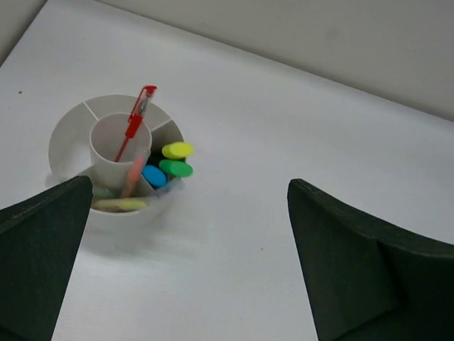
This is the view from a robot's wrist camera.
Say how far the tool tip is from the beige stick @ x=121, y=205. In inches, please. A rough figure will do.
About 8 in straight-line.
Say how far the tool tip is from the round white tub @ x=64, y=140. In inches, please. A rough figure will do.
About 10 in straight-line.
Say how far the tool tip is from the red pen @ x=136, y=115. In inches, please. A rough figure will do.
About 8 in straight-line.
